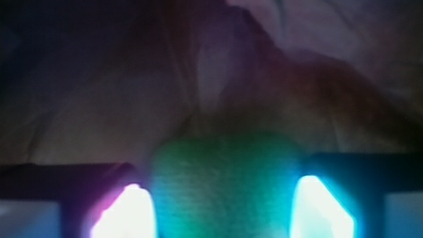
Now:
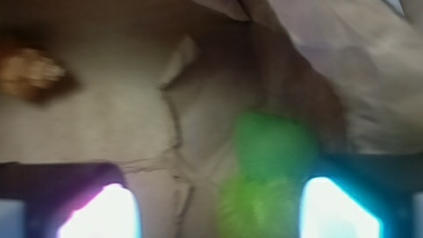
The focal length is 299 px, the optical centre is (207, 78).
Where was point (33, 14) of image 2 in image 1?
out of view
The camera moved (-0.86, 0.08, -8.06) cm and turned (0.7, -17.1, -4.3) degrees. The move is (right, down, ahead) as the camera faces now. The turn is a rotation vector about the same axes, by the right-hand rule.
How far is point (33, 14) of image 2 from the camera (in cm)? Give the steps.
Same point in image 1: out of view, so can't triangulate
Estimated depth: about 16.1 cm
